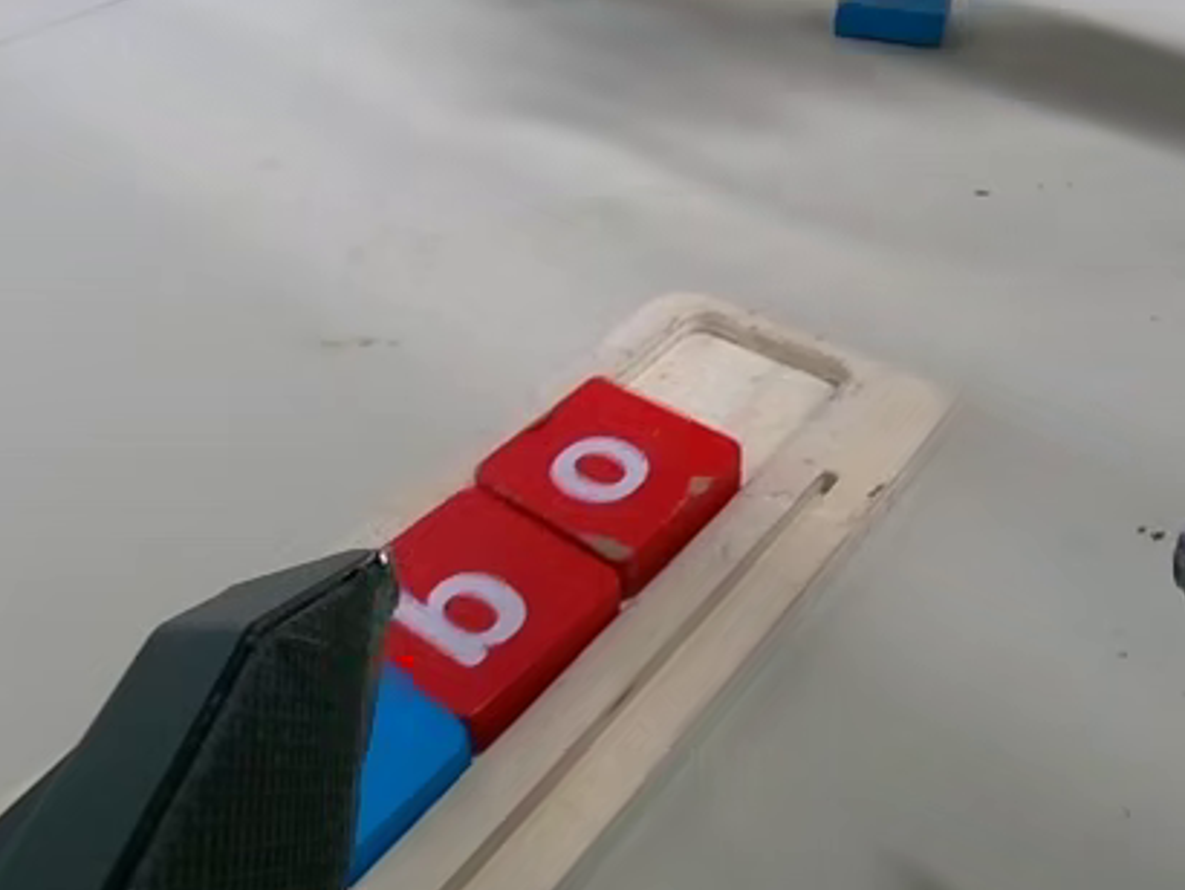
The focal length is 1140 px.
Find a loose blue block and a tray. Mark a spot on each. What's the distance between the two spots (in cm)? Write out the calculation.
Loose blue block: at (891, 10), depth: about 32.0 cm
Tray: at (721, 576), depth: about 17.4 cm
Gap in the image plane: about 16.2 cm
Depth gap = 32.0 - 17.4 = 14.6 cm
Total distance = sqrt(gap in the image plane^2 + depth gap^2) = sqrt(16.2^2 + 14.6^2) = 21.8 cm
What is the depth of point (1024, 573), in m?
0.18
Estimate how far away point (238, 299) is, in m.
0.23
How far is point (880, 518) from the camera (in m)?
0.19
